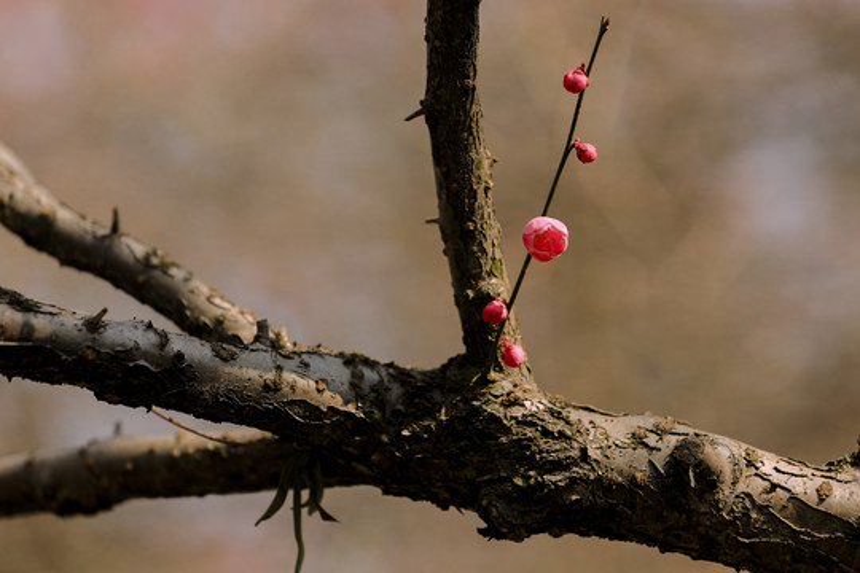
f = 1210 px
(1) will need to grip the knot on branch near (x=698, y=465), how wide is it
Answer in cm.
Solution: The true width of the knot on branch near (x=698, y=465) is 2.0 cm.
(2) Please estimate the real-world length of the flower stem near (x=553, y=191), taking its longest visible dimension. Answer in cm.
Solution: From one end to the other, the flower stem near (x=553, y=191) is roughly 10.5 cm.
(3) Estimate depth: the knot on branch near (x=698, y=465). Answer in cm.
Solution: From the viewpoint of this photo, the knot on branch near (x=698, y=465) is 36.7 cm away.
